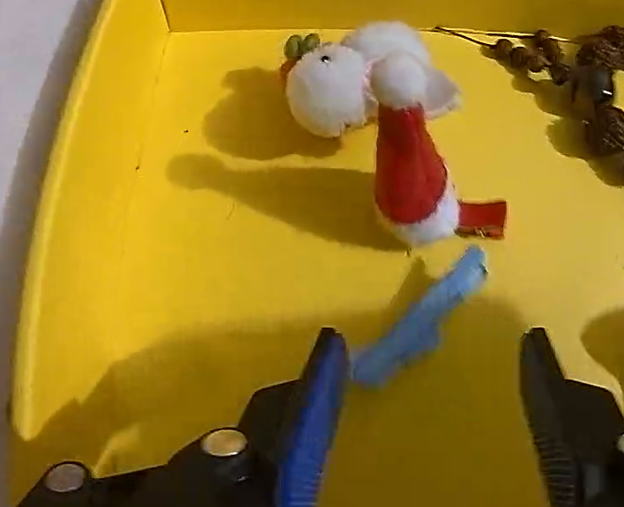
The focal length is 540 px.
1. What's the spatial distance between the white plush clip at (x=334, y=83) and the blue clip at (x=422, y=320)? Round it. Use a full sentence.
The Euclidean distance from the white plush clip at (x=334, y=83) to the blue clip at (x=422, y=320) measures 0.08 meters.
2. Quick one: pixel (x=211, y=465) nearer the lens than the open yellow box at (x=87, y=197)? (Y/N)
Y.
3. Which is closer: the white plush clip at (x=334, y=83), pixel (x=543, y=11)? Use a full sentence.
For the white plush clip at (x=334, y=83) versus pixel (x=543, y=11), closer to the camera is the white plush clip at (x=334, y=83).
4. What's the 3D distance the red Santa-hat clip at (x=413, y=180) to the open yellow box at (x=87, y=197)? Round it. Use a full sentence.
The Euclidean distance from the red Santa-hat clip at (x=413, y=180) to the open yellow box at (x=87, y=197) measures 0.10 meters.
